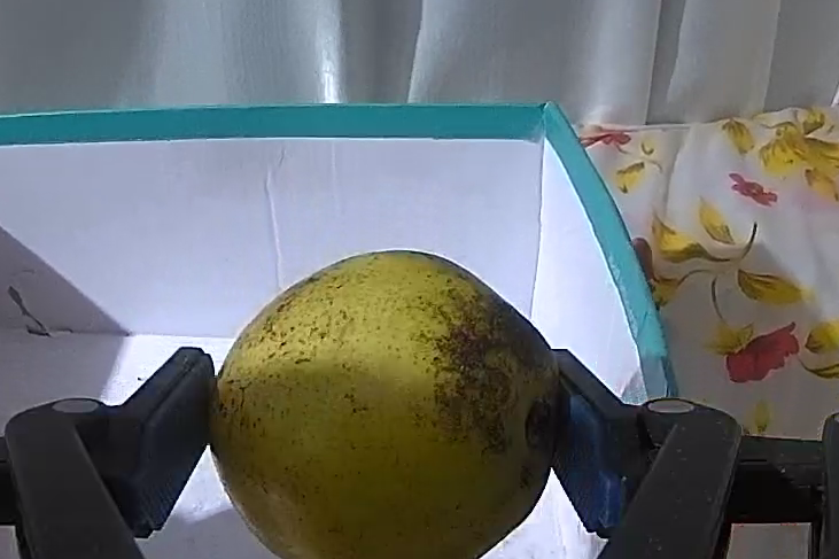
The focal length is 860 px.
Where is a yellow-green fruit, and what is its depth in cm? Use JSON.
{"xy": [387, 410], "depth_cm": 10.6}
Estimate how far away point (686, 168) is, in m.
0.460
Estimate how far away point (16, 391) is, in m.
0.326
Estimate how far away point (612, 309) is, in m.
0.216
